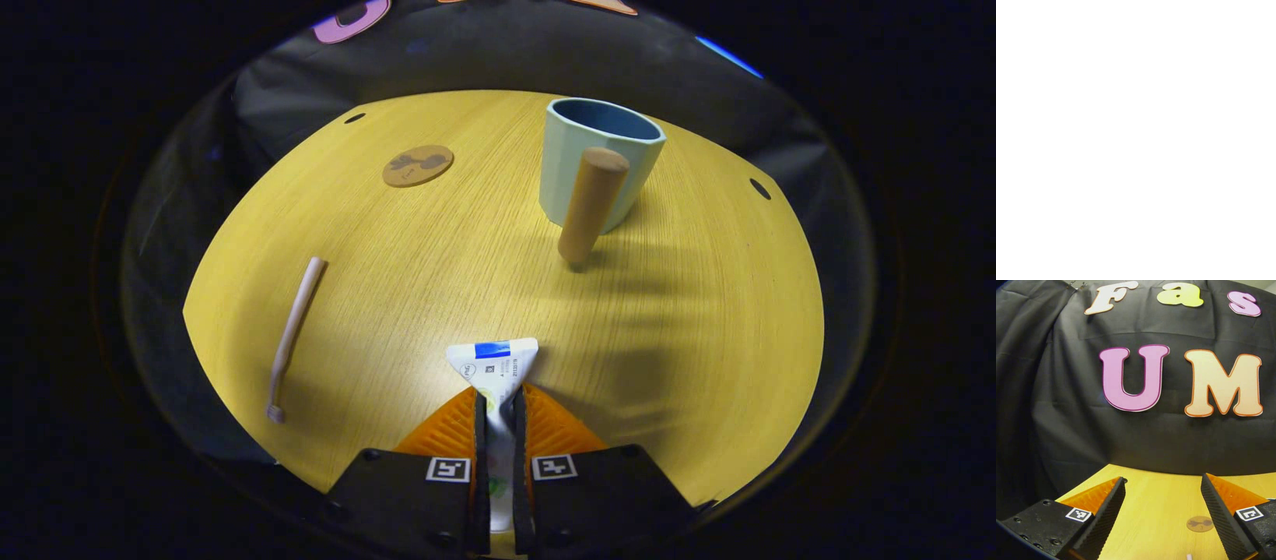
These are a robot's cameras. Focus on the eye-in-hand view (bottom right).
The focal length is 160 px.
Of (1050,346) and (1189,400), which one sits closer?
(1189,400)

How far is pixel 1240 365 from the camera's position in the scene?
1.525 feet

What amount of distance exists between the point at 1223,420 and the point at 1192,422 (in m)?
0.127

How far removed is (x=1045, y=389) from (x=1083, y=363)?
0.926ft

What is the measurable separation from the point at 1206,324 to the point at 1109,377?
51.3 cm

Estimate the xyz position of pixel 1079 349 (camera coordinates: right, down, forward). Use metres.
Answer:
(-0.313, -0.402, 0.671)

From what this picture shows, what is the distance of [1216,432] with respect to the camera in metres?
0.552

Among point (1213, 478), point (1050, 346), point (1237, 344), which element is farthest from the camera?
point (1050, 346)

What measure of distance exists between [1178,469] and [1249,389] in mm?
508

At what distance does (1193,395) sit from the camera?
1.792 feet

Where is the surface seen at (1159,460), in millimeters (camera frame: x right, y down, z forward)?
(100, 212, 662)

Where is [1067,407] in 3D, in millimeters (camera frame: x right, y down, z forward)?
(-355, -68, 720)

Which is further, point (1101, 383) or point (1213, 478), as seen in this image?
point (1101, 383)

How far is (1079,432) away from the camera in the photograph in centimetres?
72.6

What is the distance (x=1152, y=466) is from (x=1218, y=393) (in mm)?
466

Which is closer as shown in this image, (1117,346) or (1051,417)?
(1117,346)

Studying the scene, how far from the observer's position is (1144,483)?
0.597 metres

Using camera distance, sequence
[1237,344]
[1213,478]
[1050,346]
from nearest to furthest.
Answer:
1. [1213,478]
2. [1237,344]
3. [1050,346]

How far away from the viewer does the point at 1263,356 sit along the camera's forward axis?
1.391ft

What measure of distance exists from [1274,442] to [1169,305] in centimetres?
90.4

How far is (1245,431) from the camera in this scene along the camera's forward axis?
1.666 ft

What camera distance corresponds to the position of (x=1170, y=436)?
0.612 m

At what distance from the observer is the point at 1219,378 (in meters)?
0.502
